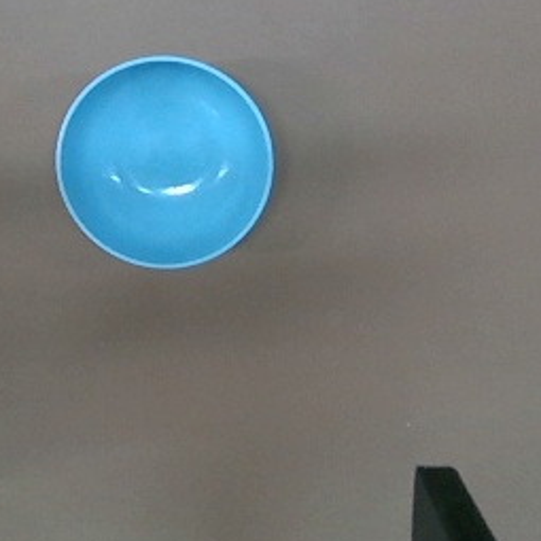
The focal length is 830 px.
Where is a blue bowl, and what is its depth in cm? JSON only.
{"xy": [166, 147], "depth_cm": 54.8}
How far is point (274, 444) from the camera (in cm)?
60.9
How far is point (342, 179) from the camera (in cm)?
56.3
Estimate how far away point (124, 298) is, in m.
0.581
